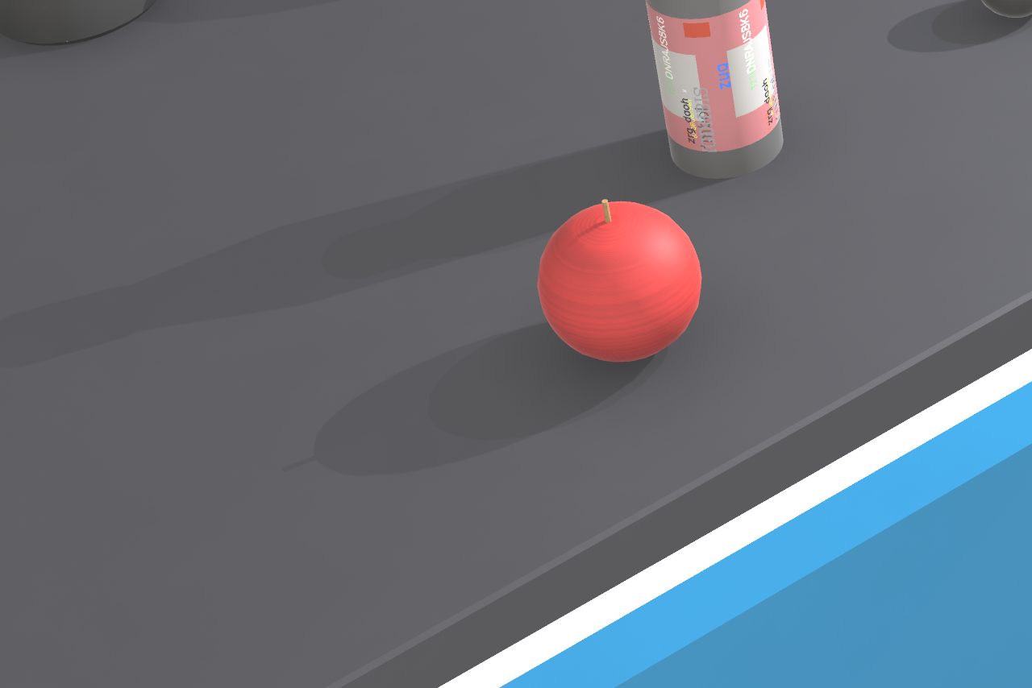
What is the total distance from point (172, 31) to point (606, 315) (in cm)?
41.3

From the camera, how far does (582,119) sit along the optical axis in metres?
1.331

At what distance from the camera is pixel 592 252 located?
1.145m

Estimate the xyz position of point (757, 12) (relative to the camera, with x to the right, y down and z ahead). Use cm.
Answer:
(10.6, -14.6, 123.4)

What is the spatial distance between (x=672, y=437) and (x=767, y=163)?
191mm

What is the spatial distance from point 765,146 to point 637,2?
6.56 inches

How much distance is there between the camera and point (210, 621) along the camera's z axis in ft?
3.600

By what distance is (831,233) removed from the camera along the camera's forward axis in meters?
1.228

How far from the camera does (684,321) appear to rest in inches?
45.69

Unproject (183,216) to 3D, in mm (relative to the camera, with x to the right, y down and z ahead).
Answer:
(-157, -60, 1324)

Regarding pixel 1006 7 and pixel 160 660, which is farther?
pixel 1006 7

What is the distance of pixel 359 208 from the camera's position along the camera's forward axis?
4.279 feet

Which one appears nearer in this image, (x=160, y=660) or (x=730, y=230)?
(x=160, y=660)

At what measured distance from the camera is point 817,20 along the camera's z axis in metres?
1.365

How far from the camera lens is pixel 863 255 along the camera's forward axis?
1.211m

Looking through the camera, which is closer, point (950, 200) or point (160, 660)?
point (160, 660)

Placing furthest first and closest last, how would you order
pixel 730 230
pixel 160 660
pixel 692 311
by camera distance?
1. pixel 730 230
2. pixel 692 311
3. pixel 160 660

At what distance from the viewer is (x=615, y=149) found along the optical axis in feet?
4.288

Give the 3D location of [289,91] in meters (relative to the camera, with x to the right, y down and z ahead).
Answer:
(-0.113, -0.125, 1.396)

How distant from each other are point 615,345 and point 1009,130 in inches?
9.24

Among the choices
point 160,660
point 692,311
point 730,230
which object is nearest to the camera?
point 160,660

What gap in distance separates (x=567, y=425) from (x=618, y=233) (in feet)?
0.269

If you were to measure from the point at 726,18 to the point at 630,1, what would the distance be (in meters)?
0.190
